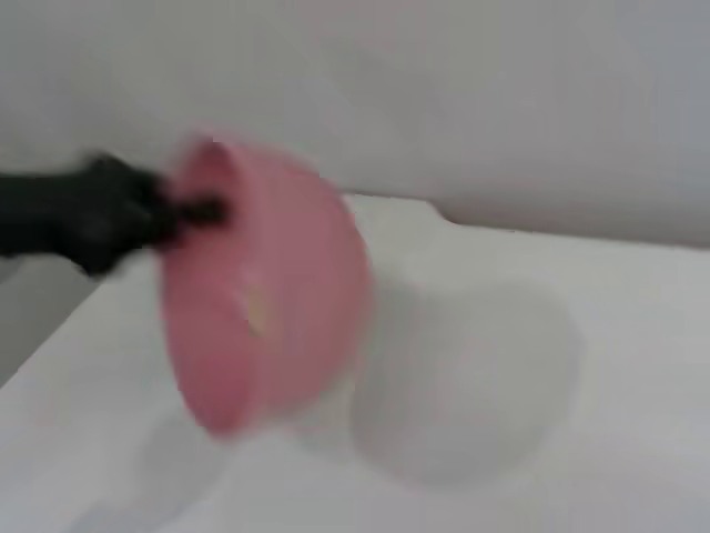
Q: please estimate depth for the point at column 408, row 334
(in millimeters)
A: 476
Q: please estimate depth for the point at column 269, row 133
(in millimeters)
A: 643
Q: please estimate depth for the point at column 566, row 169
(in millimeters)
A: 459
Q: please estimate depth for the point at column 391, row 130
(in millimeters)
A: 534
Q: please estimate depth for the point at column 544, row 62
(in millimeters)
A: 401
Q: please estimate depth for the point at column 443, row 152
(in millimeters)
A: 519
